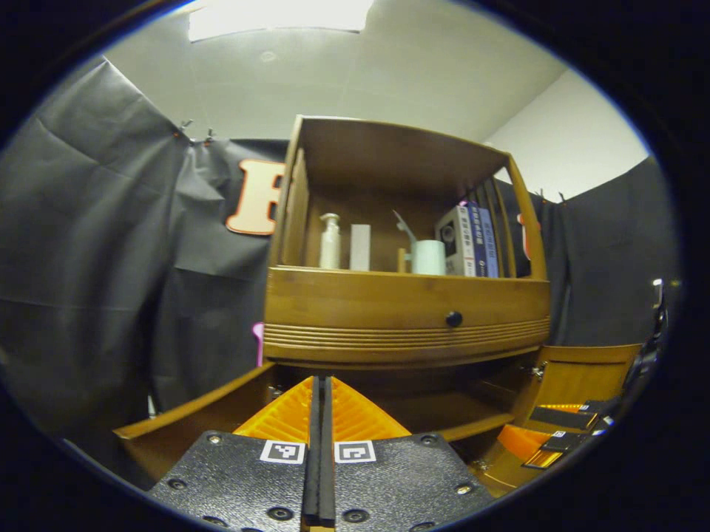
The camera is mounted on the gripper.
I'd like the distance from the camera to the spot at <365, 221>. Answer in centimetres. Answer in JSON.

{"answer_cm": 77.5}

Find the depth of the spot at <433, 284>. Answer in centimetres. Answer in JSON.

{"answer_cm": 34.8}

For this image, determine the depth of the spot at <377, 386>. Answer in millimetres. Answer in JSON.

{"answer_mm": 635}

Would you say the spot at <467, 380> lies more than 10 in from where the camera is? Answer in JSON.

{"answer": true}

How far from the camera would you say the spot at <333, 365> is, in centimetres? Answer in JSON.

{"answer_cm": 31.3}

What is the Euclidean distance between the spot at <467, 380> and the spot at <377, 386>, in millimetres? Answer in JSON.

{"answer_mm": 287}

